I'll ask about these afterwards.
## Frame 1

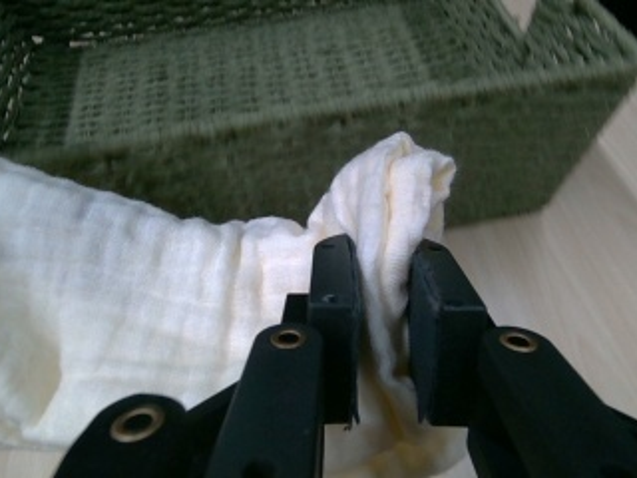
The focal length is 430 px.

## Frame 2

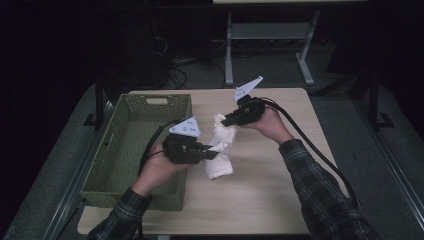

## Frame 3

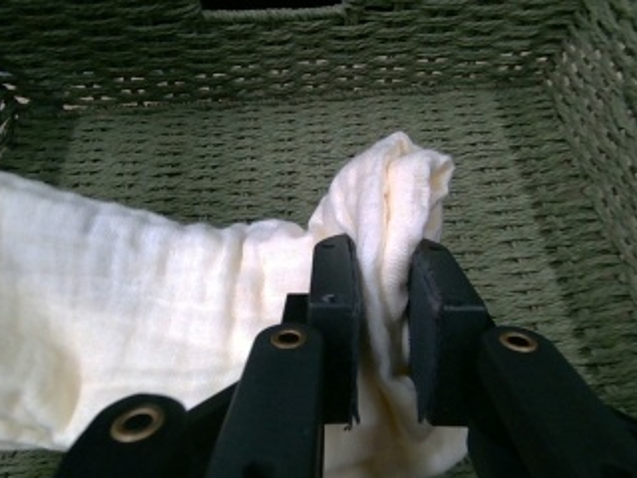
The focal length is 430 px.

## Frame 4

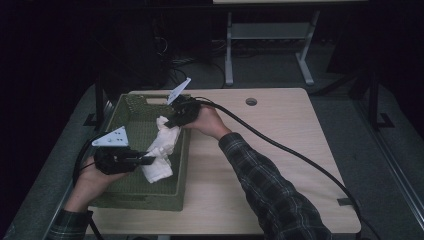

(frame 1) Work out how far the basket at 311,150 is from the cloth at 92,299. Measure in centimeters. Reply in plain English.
~12 cm
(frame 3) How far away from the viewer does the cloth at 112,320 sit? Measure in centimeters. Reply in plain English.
It's 9 cm away.
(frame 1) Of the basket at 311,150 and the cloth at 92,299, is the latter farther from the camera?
No
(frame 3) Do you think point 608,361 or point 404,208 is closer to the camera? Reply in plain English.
Going with point 404,208.
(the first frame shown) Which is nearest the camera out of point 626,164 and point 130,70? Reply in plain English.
It's point 626,164.
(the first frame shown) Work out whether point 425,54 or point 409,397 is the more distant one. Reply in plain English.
Point 425,54 is further away.
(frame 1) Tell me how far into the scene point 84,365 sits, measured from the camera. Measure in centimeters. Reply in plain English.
Estimated at 9 cm.
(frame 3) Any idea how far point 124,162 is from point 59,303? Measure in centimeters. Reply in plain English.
About 21 cm apart.
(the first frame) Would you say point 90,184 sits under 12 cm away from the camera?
No
